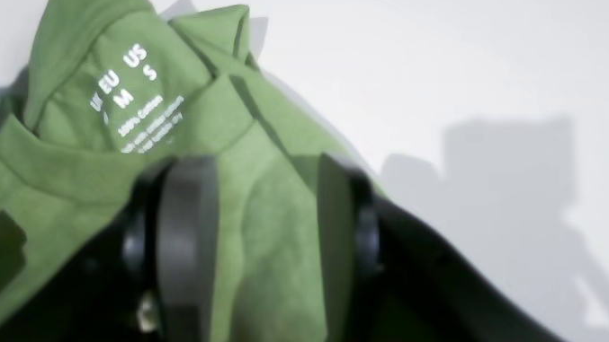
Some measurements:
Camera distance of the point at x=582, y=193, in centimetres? Measured from the camera, the point at x=582, y=193 is 19.3 centimetres away.
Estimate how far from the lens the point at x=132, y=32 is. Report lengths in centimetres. The distance between the lens and the point at x=132, y=32 is 22.3 centimetres.
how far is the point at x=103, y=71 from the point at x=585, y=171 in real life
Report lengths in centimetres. The distance from the point at x=585, y=171 to the point at x=103, y=71 is 20.5 centimetres.
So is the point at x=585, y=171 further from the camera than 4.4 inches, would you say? yes
